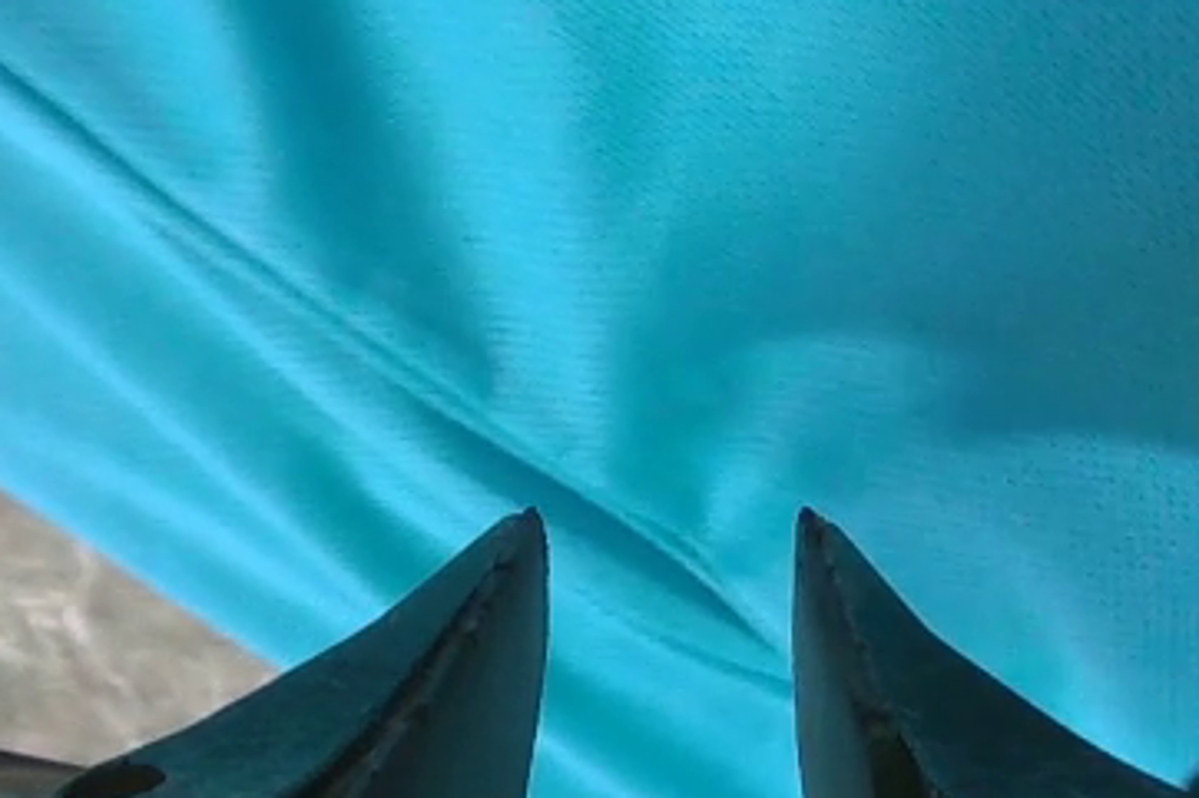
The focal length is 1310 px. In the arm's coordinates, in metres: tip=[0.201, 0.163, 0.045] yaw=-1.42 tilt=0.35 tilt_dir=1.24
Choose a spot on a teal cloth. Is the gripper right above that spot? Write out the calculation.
Teal cloth: at (342, 81)
Where the gripper would land: (745, 382)
Error right in the picture ≈ -0.053 m
Error up in the picture ≈ 0.034 m
Picture right, in the arm's axes = (cos(yaw), sin(yaw)) = (cos(-1.42), sin(-1.42)) = (0.150, -0.989)
Picture up, in the arm's axes = (-sin(yaw), cos(yaw)) = (0.989, 0.150)
Move = error right × picture right + error up × picture up = -0.053 × (0.150, -0.989) + 0.034 × (0.989, 0.150) = (0.026, 0.058) m
Goal = tip + move = (0.201, 0.163) + (0.026, 0.058) = (0.227, 0.221) m
Length of the move = √(0.026² + 0.058²) = 0.064 m
Lined up (within 0.02 m)? 0.064 ≥ 0.02, so no
